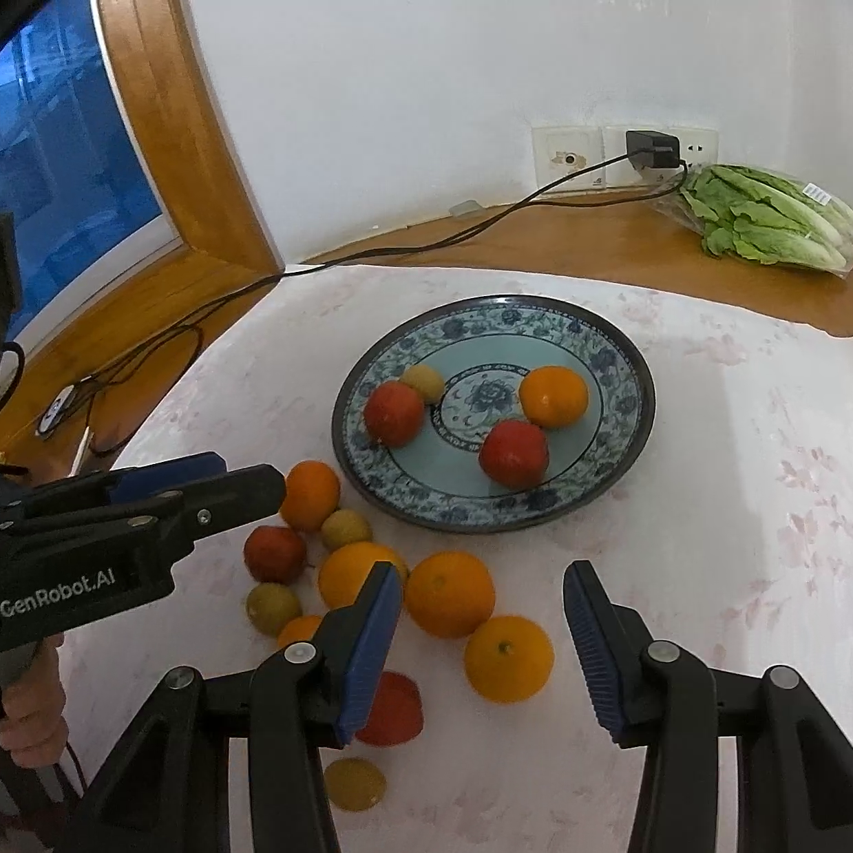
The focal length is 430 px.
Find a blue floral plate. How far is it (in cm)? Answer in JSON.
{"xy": [482, 343], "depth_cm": 26.7}
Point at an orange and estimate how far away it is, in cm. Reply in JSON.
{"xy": [451, 591], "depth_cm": 15.1}
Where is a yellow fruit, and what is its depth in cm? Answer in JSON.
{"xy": [344, 570], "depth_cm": 16.2}
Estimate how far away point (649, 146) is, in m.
0.348
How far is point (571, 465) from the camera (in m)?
0.202
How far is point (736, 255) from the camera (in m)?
0.325
